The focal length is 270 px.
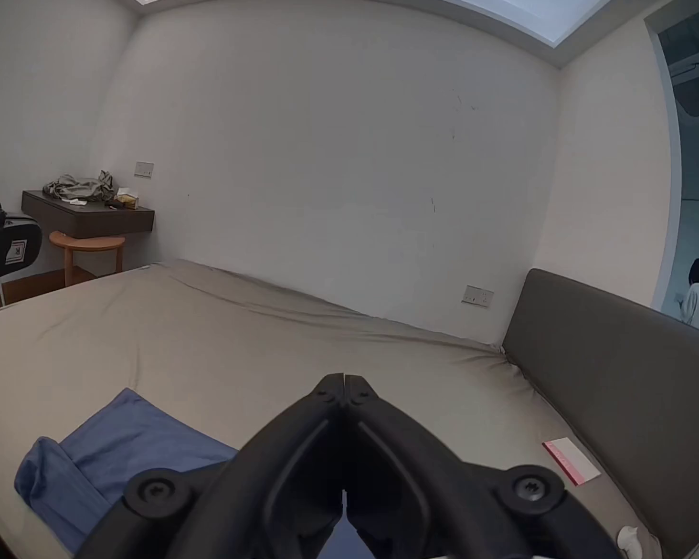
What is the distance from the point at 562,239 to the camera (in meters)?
1.126

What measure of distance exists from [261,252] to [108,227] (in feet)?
2.950

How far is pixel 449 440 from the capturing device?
62.2 centimetres

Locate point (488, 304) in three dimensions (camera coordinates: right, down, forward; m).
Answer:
(0.788, 0.151, 1.420)

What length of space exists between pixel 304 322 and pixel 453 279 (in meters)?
0.816

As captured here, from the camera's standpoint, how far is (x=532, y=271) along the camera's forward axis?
128.4cm

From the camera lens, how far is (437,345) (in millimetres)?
1262

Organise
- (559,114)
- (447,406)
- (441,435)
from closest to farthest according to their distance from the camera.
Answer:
(441,435)
(447,406)
(559,114)

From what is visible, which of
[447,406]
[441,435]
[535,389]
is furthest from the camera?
[535,389]

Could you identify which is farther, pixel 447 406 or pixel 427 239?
pixel 427 239

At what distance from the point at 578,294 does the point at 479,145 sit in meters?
0.899

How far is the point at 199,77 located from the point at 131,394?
1.759 meters

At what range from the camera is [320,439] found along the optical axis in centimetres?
7.7

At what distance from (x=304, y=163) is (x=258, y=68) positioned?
691 mm

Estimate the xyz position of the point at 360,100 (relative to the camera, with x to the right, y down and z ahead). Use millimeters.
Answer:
(62, -939, 1223)

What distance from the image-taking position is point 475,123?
1.214 metres

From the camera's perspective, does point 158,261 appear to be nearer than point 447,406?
No

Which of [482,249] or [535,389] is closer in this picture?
[535,389]

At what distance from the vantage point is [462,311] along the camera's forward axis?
1437 millimetres

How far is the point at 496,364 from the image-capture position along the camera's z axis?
3.893 feet

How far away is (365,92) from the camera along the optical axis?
3.977 feet

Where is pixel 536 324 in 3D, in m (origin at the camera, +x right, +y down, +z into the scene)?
(0.927, 0.235, 1.137)

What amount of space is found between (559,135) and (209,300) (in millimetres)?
2094
